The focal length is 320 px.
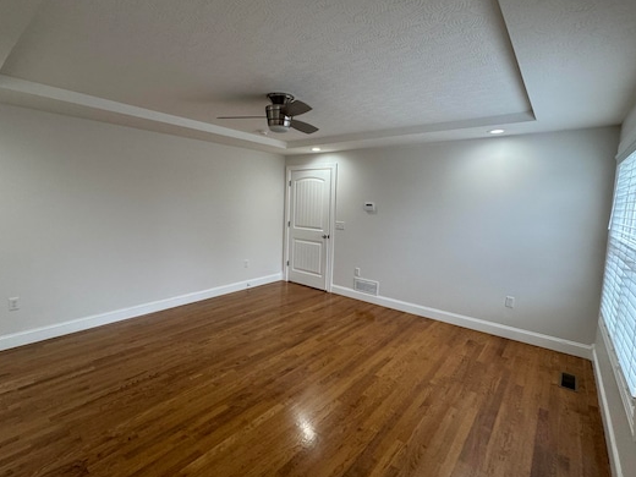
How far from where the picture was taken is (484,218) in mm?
3851

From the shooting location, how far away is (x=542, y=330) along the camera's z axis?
3590 millimetres

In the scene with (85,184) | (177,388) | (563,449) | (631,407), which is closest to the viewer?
(631,407)

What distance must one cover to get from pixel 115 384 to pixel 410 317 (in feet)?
11.0

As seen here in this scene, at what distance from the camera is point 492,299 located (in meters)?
3.87

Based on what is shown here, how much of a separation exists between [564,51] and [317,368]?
9.05ft

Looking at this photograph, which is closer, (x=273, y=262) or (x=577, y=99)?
(x=577, y=99)

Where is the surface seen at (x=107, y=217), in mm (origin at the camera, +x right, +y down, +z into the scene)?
(-2406, -248, 3584)

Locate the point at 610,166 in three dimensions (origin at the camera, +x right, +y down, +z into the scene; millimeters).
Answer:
(2732, -677, 3147)

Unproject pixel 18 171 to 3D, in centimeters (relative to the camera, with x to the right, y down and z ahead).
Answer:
(-284, -64, 294)

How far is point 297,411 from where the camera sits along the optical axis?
2.34 metres

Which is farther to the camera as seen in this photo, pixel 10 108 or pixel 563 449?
pixel 10 108

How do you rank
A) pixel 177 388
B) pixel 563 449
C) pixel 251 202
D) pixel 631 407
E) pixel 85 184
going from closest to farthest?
pixel 631 407
pixel 563 449
pixel 177 388
pixel 85 184
pixel 251 202

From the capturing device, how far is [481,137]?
12.3 feet

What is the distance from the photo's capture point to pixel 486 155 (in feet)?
12.4

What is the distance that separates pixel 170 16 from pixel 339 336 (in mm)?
3176

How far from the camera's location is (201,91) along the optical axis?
2.58m

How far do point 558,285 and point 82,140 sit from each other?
5.19 meters

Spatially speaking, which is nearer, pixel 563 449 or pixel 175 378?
pixel 563 449

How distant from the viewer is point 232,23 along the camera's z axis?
159 cm

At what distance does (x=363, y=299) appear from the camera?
4956 mm

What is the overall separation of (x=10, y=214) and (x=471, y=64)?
4.06 metres

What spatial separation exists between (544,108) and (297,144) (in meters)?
3.00
